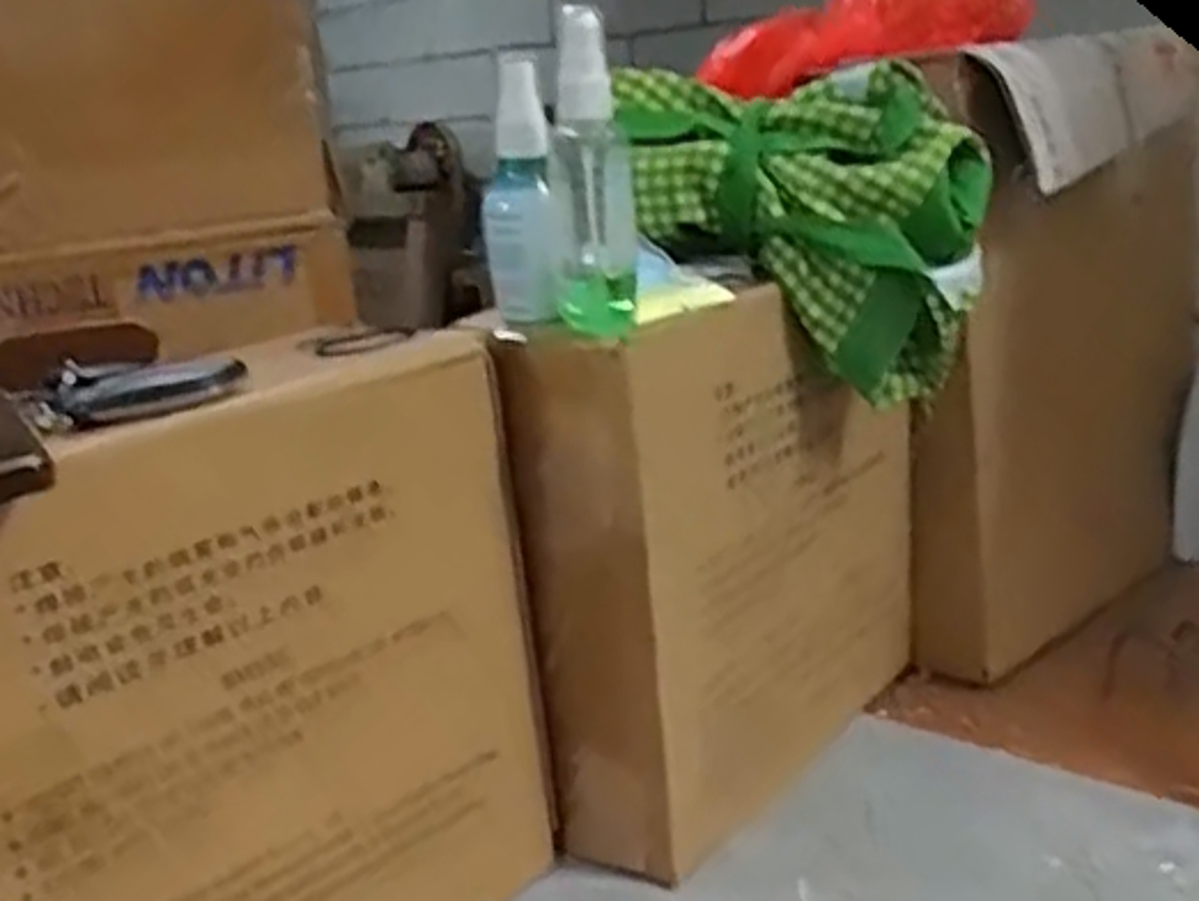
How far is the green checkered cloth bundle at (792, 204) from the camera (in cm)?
66.6
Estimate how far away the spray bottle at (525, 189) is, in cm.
58.9
